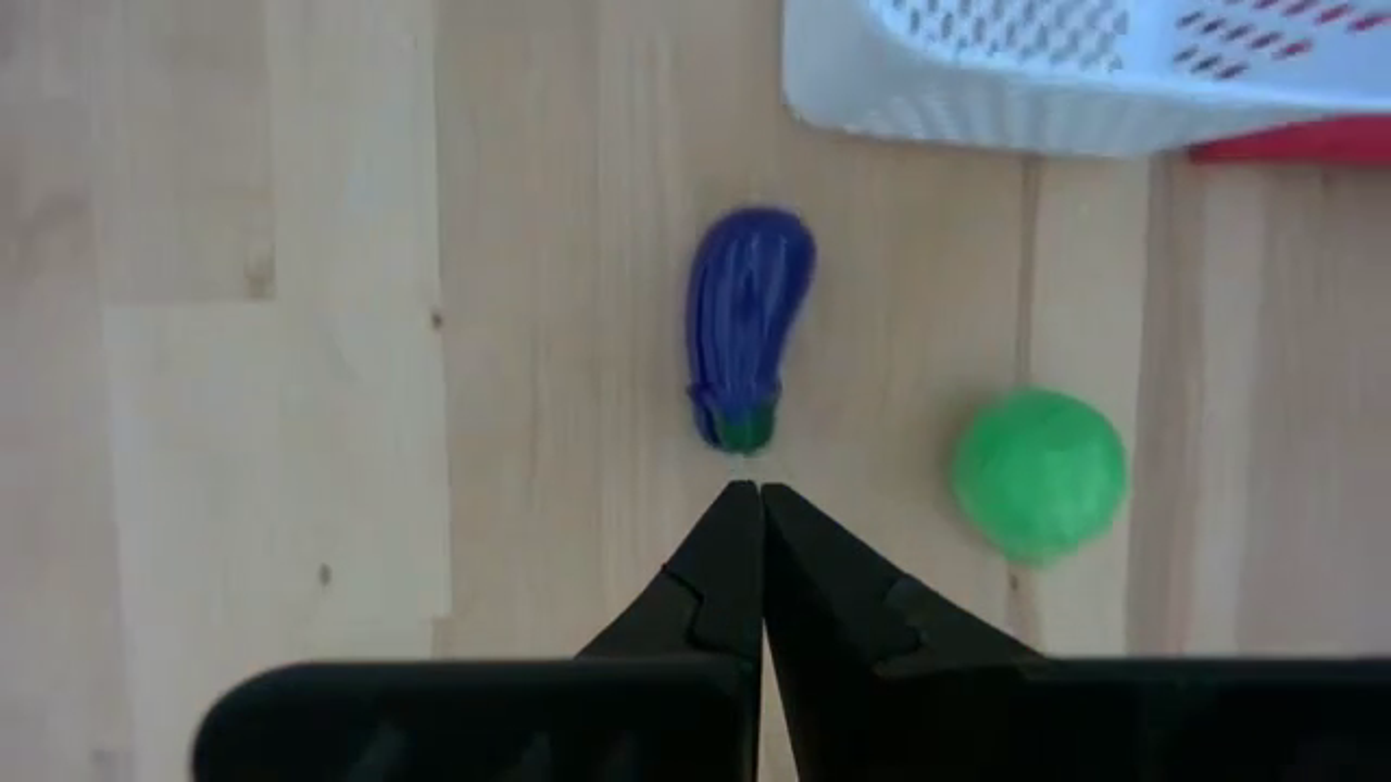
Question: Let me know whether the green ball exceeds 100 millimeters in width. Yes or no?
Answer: no

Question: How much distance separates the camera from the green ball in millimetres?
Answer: 208 millimeters

